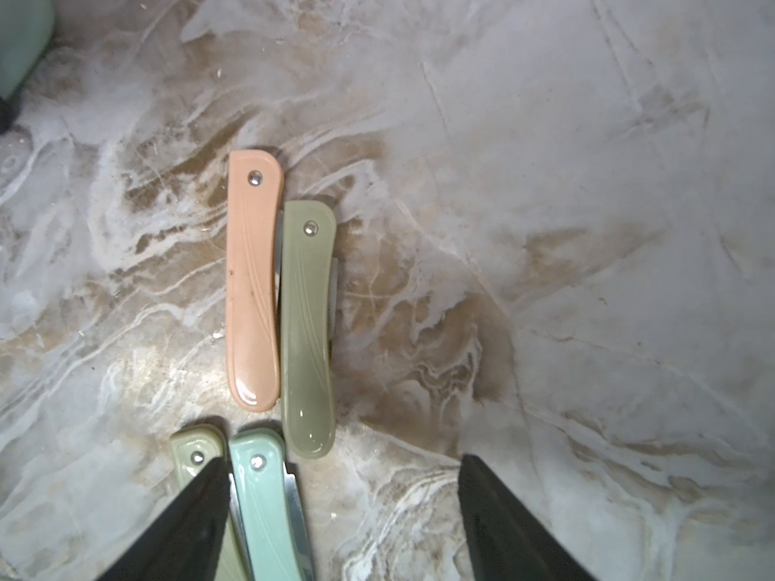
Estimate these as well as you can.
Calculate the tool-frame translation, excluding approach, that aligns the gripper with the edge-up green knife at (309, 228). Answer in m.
left: 0.016 m; up: 0.049 m
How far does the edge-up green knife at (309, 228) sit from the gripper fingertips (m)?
0.084 m
